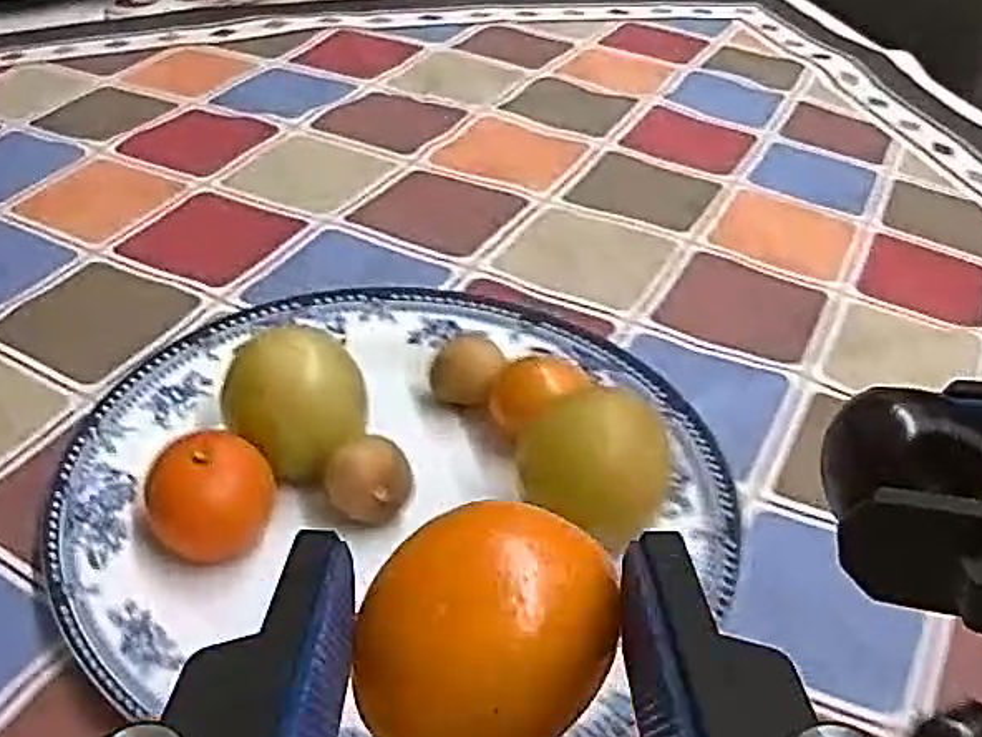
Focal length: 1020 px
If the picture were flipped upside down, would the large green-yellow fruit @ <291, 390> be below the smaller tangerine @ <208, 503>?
Yes.

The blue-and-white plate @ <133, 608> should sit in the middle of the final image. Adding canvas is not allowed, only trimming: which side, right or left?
Right.

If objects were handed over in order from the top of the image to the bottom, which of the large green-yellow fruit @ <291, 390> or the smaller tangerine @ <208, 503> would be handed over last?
The smaller tangerine.

